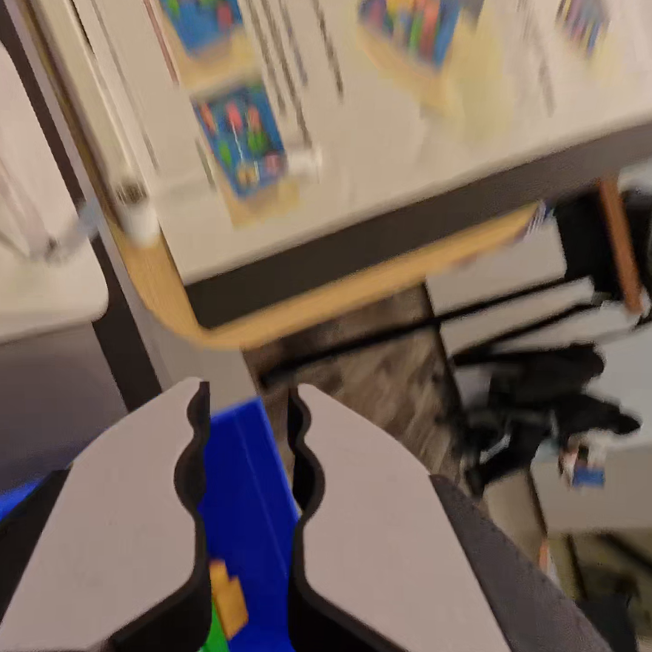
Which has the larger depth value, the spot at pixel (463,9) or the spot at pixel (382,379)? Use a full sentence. From the camera's viewpoint, the farther of the spot at pixel (463,9) and the spot at pixel (382,379) is the spot at pixel (382,379).
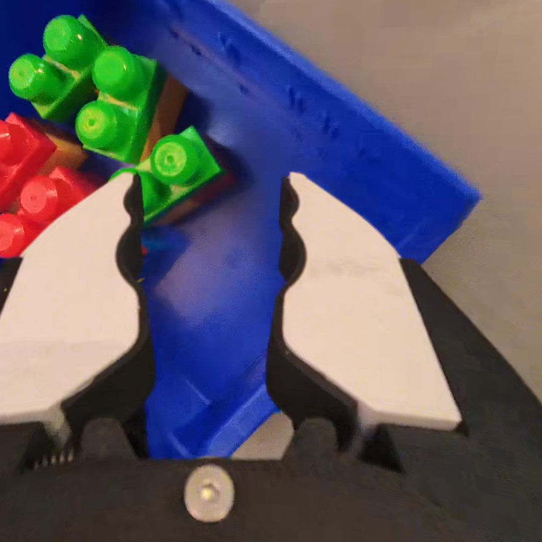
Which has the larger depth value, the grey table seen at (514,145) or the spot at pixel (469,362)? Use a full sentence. From the camera's viewpoint, the farther of the grey table seen at (514,145) and the spot at pixel (469,362) is the grey table seen at (514,145).
